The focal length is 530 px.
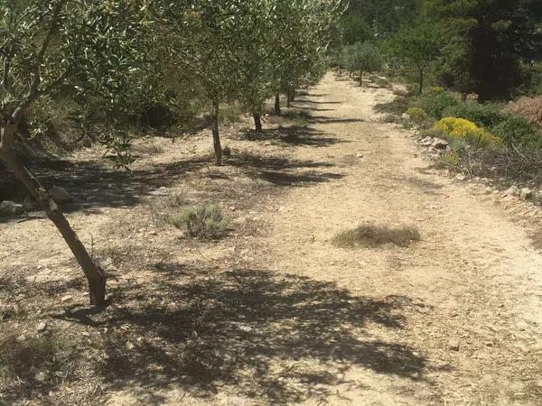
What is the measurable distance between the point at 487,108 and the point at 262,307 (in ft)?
67.4

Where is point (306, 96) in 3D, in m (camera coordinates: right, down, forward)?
(2.85, -8.55, 42.59)

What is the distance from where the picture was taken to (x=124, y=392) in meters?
4.68

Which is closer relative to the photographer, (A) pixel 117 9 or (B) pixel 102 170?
(A) pixel 117 9

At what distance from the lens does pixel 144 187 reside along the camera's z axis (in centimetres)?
1278

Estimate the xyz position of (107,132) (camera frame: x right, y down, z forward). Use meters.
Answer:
(-1.70, -0.74, 5.56)

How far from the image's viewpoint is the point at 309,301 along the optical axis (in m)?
6.79

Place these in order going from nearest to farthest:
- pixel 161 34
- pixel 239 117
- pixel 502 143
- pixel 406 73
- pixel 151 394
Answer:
pixel 151 394 < pixel 161 34 < pixel 502 143 < pixel 239 117 < pixel 406 73

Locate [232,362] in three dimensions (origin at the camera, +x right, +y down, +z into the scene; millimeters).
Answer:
(-378, 1570, 5250)

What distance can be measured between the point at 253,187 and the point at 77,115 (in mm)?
8097

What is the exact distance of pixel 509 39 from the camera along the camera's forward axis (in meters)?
39.5

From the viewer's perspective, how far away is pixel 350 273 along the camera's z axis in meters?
7.76

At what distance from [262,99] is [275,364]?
36.8 ft

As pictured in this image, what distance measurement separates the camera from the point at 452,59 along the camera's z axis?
37.9 m

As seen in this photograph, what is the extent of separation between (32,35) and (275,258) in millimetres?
4711

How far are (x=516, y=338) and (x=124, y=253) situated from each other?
18.1 feet

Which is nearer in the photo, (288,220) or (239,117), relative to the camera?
(288,220)

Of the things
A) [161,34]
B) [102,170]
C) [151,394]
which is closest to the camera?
[151,394]

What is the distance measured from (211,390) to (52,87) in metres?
3.28

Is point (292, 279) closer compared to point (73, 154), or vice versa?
point (292, 279)

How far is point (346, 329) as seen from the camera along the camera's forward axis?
19.8 feet

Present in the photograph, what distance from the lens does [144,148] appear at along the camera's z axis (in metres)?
18.0

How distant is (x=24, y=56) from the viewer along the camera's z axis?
508cm
